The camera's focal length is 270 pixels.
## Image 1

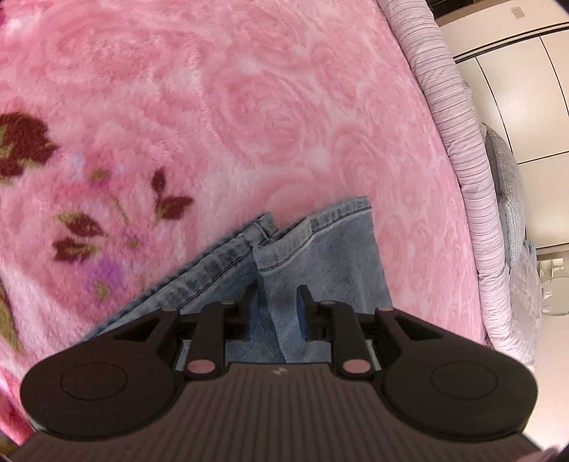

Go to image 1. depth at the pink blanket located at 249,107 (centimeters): 18.0
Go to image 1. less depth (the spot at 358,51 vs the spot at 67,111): spot at 67,111
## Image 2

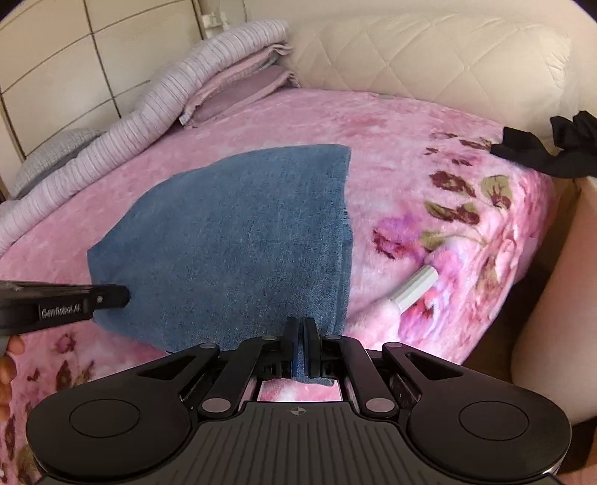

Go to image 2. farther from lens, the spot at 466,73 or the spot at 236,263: spot at 466,73
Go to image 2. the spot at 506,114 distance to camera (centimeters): 38.4
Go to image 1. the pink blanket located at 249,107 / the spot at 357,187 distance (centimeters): 14.3
